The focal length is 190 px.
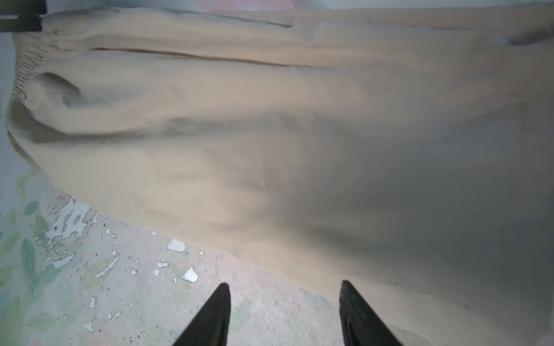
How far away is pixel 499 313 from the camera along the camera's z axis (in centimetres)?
15.3

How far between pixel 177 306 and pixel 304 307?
134 millimetres

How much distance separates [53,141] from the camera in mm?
239

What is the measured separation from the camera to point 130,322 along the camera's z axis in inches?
8.44

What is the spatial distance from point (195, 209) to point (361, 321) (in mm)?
179

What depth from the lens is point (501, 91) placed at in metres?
0.17

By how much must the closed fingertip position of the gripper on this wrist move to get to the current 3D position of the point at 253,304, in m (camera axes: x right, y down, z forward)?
(-0.026, 0.064, 0.096)

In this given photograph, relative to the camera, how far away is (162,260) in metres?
0.21

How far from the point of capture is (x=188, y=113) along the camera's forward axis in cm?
20.9

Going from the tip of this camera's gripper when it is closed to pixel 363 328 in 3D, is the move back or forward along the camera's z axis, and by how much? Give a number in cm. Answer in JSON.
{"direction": "back", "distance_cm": 2.5}

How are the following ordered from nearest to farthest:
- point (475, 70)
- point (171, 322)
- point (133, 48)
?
point (475, 70), point (171, 322), point (133, 48)

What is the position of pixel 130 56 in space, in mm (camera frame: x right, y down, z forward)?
(-171, -131, 222)

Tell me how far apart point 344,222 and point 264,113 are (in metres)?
0.13

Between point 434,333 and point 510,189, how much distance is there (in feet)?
0.42

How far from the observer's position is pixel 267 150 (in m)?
0.20

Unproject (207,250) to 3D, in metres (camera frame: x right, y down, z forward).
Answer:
(-0.076, 0.070, 0.203)

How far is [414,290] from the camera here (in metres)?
0.17

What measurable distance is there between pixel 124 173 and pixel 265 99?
17.9 centimetres

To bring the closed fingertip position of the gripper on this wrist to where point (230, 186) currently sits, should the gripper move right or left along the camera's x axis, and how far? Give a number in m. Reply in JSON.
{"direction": "left", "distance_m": 0.049}

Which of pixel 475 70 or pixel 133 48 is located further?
pixel 133 48

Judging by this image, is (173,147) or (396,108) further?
(173,147)

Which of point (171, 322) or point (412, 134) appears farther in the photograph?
point (171, 322)

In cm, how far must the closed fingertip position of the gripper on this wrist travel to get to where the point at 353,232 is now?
10.9

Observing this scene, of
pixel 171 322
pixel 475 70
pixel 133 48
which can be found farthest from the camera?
pixel 133 48

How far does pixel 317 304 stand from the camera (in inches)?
7.06

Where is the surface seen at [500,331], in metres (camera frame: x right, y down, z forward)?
(0.172, 0.111, 0.152)

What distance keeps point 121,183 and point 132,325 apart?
0.485 feet
